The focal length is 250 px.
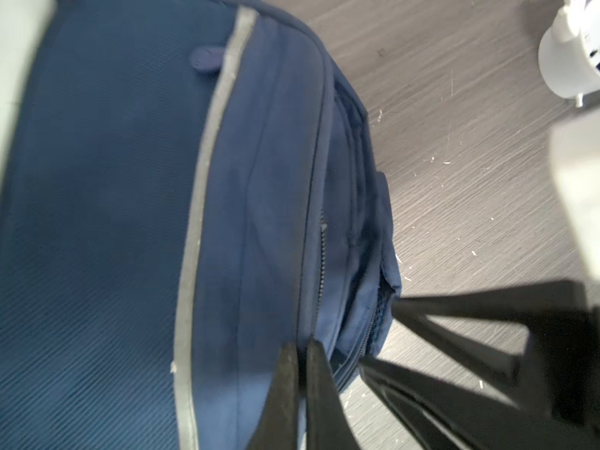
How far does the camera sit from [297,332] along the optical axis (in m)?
0.10

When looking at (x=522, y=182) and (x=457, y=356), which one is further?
(x=522, y=182)

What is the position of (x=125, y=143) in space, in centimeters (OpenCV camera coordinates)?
(-9.5, -4.2, 13.6)

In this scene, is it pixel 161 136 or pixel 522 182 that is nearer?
pixel 161 136

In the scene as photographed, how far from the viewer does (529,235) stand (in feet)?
0.97

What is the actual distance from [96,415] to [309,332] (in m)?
0.10

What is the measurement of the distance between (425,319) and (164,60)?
0.20m

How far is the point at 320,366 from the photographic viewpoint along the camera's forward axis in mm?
79

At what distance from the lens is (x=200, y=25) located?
0.509 ft

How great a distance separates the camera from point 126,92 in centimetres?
14.2

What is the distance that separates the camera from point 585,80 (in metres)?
0.27

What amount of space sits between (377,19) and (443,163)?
0.521ft

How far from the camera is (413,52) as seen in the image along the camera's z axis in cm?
26.5

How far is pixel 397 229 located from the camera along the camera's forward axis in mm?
266

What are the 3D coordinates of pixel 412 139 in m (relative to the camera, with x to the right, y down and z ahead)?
(0.120, -0.085, 0.267)

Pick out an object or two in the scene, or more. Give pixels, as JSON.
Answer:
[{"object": "student bag", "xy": [262, 195]}]

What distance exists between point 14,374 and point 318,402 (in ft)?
0.44

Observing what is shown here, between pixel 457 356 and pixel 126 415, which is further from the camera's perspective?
pixel 457 356
